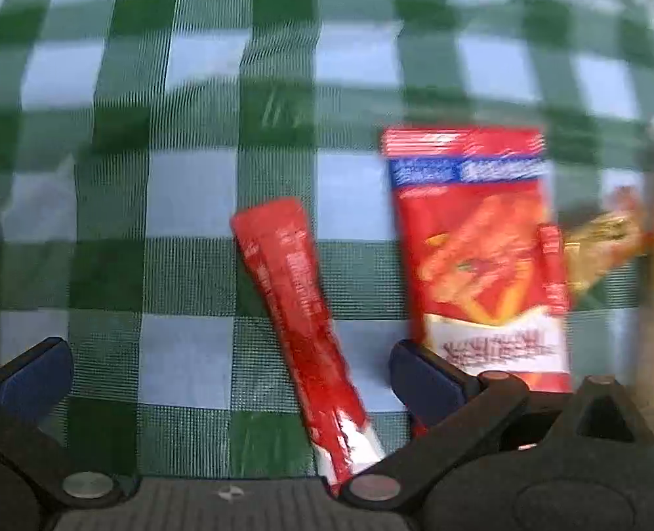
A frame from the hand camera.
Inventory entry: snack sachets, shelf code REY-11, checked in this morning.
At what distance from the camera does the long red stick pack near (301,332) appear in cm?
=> 15.6 cm
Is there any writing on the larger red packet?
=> Yes, there is.
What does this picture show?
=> A gripper reaches over a green and white checked cloth with a slim red stick pack, a larger red packet and a gold wrapper on it.
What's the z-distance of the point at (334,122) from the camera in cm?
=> 16.9 cm
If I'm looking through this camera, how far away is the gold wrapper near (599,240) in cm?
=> 17.0 cm
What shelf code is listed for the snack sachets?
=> The shelf code listed is REY-11.
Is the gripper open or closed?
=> It is open.
